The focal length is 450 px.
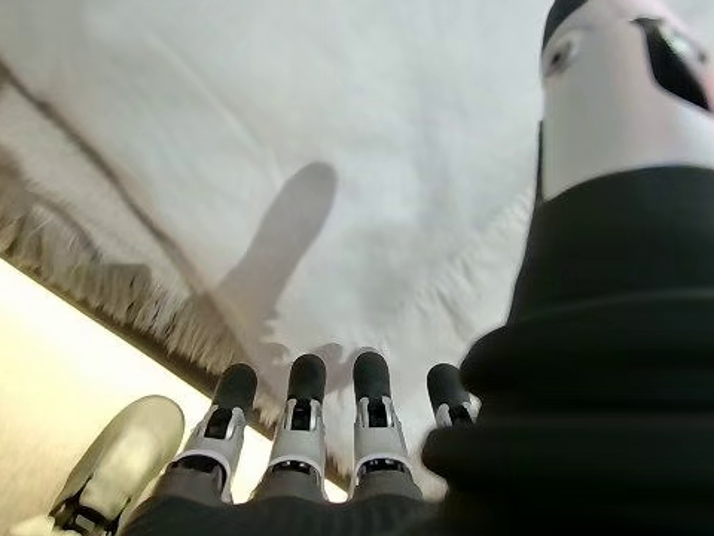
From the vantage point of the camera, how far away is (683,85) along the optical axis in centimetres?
7.1

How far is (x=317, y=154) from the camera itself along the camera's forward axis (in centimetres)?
19.6

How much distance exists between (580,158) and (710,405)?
0.127 feet

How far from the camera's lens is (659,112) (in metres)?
0.069

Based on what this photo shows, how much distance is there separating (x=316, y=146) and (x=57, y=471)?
38.5cm

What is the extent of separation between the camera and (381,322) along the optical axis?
0.236 metres

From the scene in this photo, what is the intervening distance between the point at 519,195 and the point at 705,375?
163 mm

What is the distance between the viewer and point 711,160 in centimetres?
6.5

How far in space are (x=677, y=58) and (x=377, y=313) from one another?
17.6cm

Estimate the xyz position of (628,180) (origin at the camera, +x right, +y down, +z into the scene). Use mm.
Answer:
(37, -12, 64)

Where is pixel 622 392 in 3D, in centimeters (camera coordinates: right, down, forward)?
(2.8, 1.3, 5.1)

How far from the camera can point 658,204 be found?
0.062m

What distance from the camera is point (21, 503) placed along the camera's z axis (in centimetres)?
37.4

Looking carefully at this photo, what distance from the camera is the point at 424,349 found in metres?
0.239
